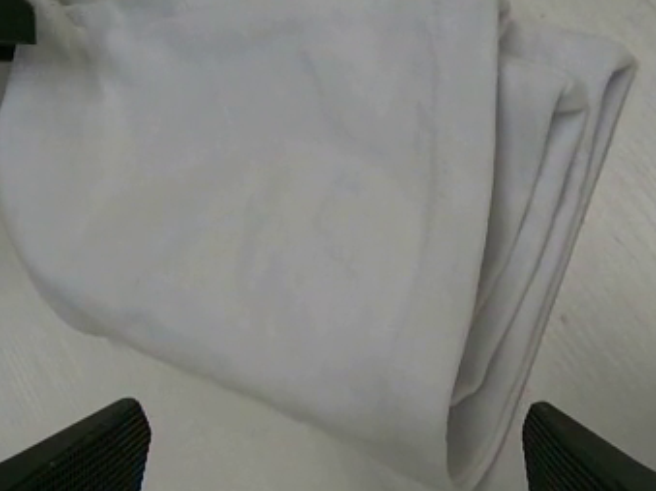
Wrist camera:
**So how much further back is the spot at pixel (194, 147) than the spot at pixel (509, 109), then?
(A) 0.11 meters
(B) 0.06 meters**
B

**How much distance separates the camera from the clothing at (289, 188)?
(A) 0.27 meters
(B) 0.89 meters
(C) 0.49 meters**
A

**Is the distance from the camera to the spot at pixel (571, 333) greater than the distance to the spot at pixel (269, 366)?
(A) No
(B) Yes**
A

**Camera-to-spot at pixel (602, 130) range?
(A) 0.15 meters
(B) 0.23 meters**
B

**How far back from the lens is the spot at pixel (480, 375)?
(A) 0.11 meters
(B) 0.24 meters
(C) 0.49 meters
(D) 1.03 meters**
B

**How far is the spot at pixel (571, 333) to the clothing at (289, 188)?
(A) 0.11 meters
(B) 0.17 meters**
A

**Report the depth value at the spot at pixel (291, 87).
(A) 0.54 meters
(B) 1.08 meters
(C) 0.27 meters**
C

